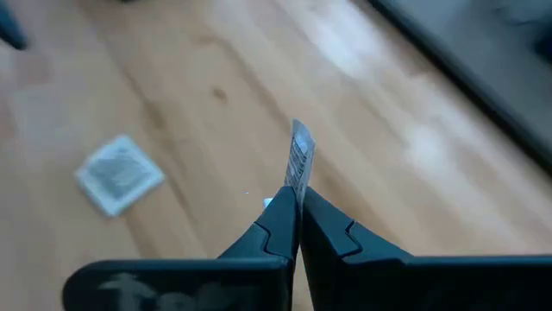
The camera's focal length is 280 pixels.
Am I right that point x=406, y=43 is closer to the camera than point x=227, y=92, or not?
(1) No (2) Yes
1

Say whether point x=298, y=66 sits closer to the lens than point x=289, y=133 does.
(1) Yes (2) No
2

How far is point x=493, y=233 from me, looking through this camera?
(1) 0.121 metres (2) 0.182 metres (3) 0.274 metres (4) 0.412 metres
3

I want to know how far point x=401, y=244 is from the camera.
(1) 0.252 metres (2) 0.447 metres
1

